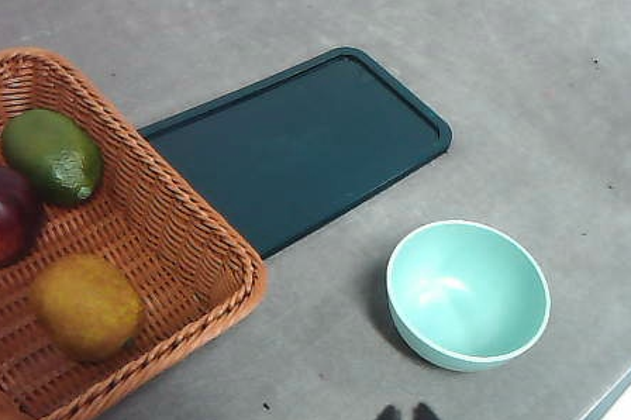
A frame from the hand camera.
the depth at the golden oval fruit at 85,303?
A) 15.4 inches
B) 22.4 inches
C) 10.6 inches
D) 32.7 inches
A) 15.4 inches
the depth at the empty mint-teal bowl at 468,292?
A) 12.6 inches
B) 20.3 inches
B) 20.3 inches
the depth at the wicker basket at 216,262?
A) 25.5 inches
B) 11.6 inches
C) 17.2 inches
C) 17.2 inches
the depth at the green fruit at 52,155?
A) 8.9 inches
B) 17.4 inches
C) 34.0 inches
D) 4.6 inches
B) 17.4 inches
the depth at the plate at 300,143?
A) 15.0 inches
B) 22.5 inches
B) 22.5 inches
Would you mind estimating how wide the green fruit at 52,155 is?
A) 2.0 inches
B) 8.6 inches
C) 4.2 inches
A) 2.0 inches
